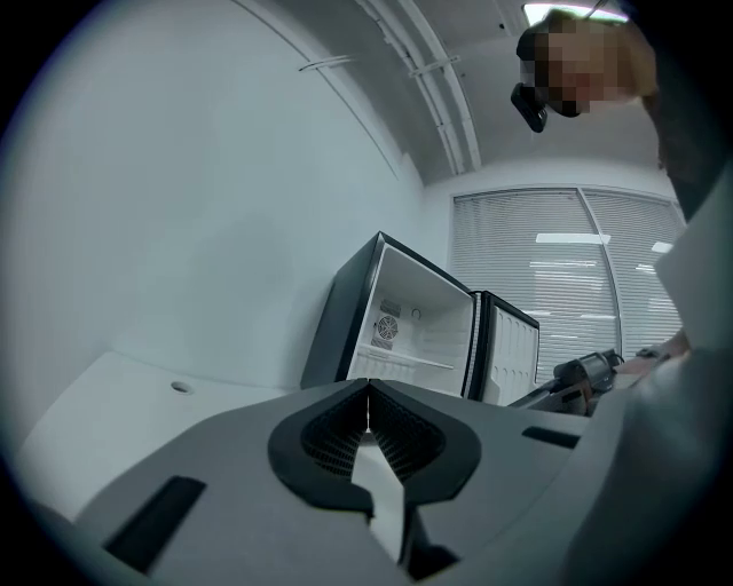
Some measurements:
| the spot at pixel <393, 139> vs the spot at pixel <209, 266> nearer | The spot at pixel <209, 266>. |
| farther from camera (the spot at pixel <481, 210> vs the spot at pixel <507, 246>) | The spot at pixel <481, 210>. |
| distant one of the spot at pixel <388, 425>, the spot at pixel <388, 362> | The spot at pixel <388, 362>. |
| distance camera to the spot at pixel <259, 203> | 457 mm. |
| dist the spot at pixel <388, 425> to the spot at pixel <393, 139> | 1753 mm. |
